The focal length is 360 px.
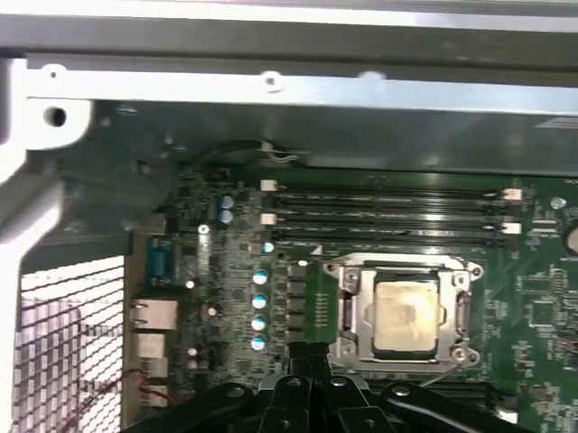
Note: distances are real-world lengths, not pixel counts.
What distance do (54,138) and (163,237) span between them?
5.89 inches

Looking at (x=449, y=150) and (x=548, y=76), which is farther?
(x=449, y=150)

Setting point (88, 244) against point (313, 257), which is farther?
point (313, 257)

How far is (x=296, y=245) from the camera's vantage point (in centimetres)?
23.0

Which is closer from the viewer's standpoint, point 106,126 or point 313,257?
point 106,126

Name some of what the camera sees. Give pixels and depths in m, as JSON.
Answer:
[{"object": "cpu cover", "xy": [351, 302], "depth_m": 0.226}]

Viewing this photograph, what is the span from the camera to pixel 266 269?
9.06 inches

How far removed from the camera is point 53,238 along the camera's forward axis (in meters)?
0.124

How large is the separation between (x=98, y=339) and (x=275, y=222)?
0.370 feet

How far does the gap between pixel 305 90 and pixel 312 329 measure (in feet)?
0.584

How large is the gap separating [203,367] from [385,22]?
217 millimetres

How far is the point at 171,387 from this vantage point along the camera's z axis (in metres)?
0.220

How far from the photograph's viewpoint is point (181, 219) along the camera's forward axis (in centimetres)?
23.0

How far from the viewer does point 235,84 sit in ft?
0.267

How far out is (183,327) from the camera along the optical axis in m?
0.230

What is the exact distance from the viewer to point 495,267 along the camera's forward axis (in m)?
0.230

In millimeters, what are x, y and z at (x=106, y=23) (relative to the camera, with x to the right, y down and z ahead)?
(-41, -45, 81)

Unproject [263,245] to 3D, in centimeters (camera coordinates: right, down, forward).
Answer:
(-1.5, 1.6, 22.3)
